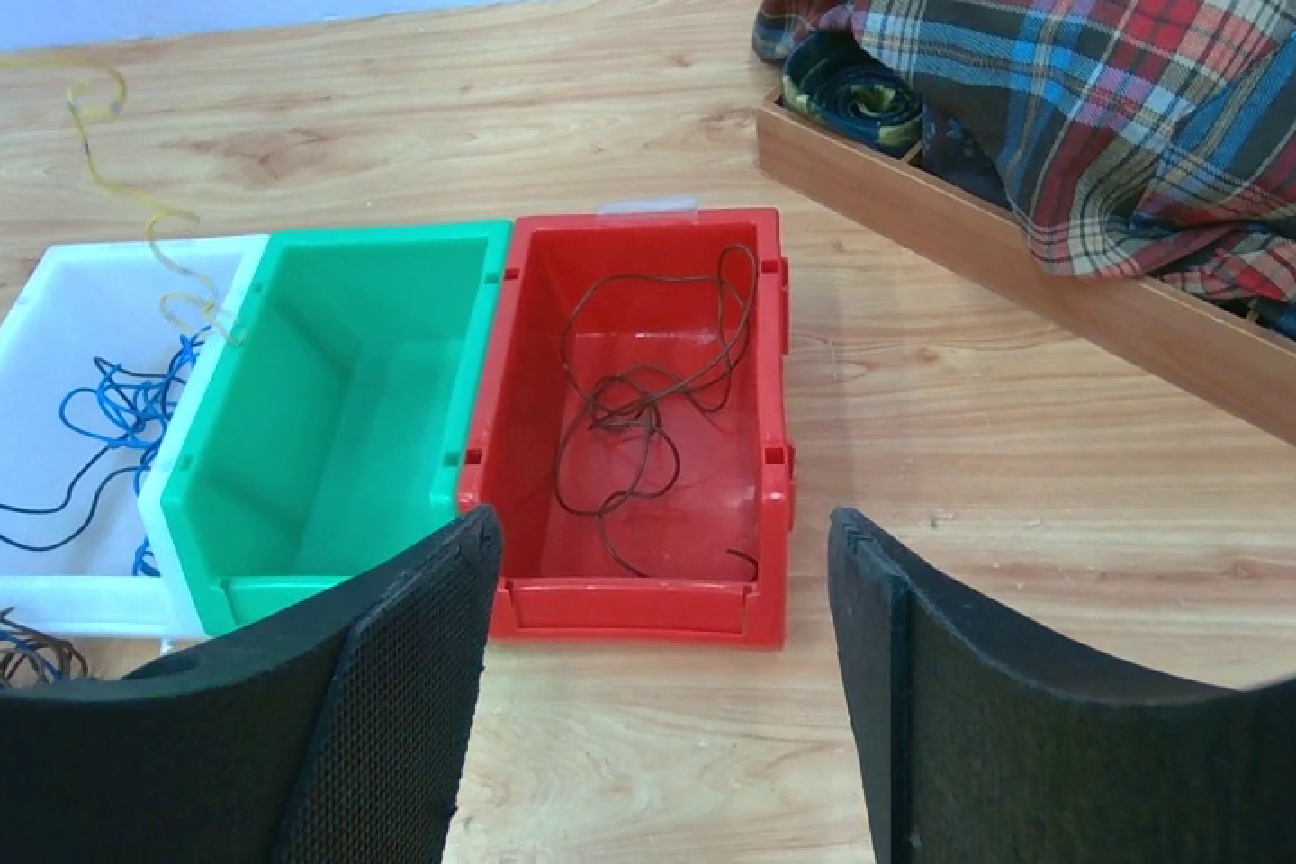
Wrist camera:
> Sorting detections by x descending, would the white plastic bin near x=85, y=315 come before or after an object sitting exactly at the image centre?
After.
> Which way should the camera pan to push the green plastic bin near x=314, y=476 further from the centre of the view, right or left?
Right.
